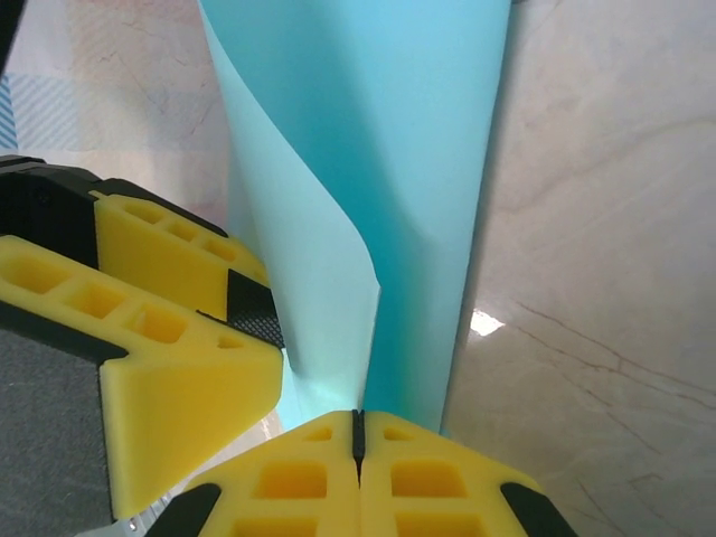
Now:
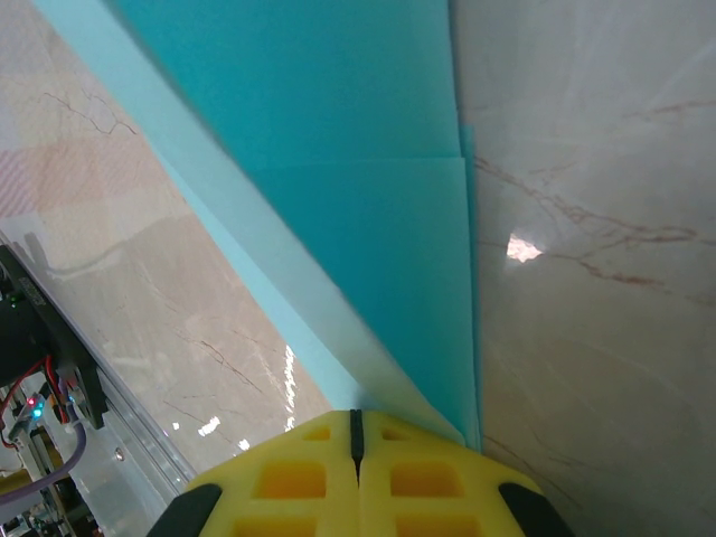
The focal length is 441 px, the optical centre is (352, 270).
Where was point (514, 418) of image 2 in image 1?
out of view
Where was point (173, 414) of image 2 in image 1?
hidden
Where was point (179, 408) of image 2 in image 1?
hidden
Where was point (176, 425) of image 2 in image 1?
hidden
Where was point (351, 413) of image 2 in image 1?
on the gripper
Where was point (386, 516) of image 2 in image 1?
on the gripper
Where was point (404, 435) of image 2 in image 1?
on the gripper
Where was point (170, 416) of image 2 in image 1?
hidden
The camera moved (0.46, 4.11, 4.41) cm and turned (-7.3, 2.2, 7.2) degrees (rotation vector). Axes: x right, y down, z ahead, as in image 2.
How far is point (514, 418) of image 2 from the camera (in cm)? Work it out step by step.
Match in image 1: out of view, so can't triangulate
Depth ≈ 6.7 cm
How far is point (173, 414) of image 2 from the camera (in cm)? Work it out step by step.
Match in image 1: hidden, so can't triangulate
Depth ≈ 19.5 cm
